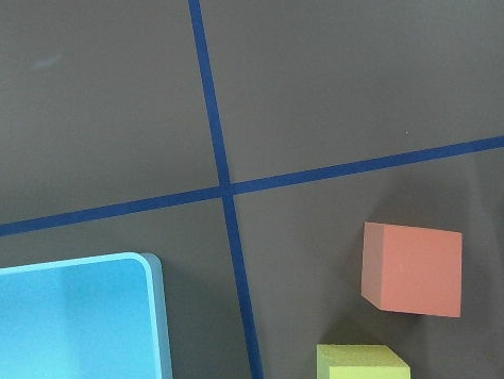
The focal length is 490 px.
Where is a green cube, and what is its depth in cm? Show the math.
Location: (341, 363)
Edge pixels: (317, 364), (406, 364)
Size in the image = 406 − 317 = 89 px
Physical size ≈ 6.9 cm
Depth = focal length × physical size / size in the image = 490 × 6.9 / 89 = 38.0 cm
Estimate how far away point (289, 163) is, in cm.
44.0
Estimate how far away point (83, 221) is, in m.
0.430
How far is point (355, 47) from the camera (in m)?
0.455
